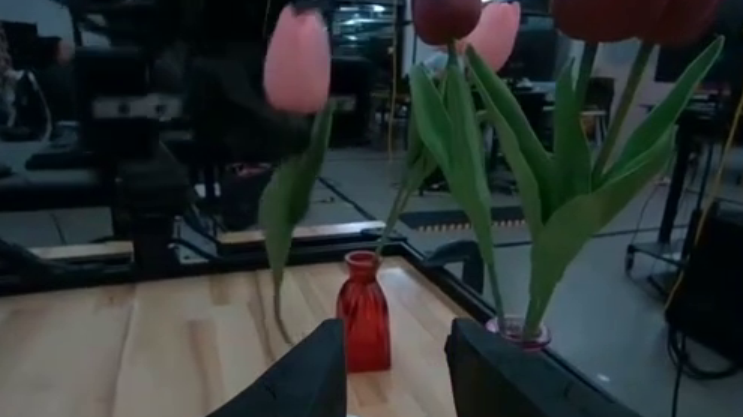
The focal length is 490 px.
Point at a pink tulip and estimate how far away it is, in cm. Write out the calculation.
Location: (299, 50)
Edge pixels: (266, 60), (329, 60)
Span in the image = 329 − 266 = 63 px
True span ≈ 3.0 cm
Distance = focal length × true span ÷ span in the image = 490 × 3.0 ÷ 63 = 23.3 cm
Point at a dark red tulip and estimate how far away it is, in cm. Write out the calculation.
Location: (446, 26)
Edge pixels: (413, 15), (479, 15)
Span in the image = 479 − 413 = 66 px
True span ≈ 2.6 cm
Distance = focal length × true span ÷ span in the image = 490 × 2.6 ÷ 66 = 19.3 cm
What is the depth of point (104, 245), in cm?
75.1
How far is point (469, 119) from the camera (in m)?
0.23
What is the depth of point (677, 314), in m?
2.16
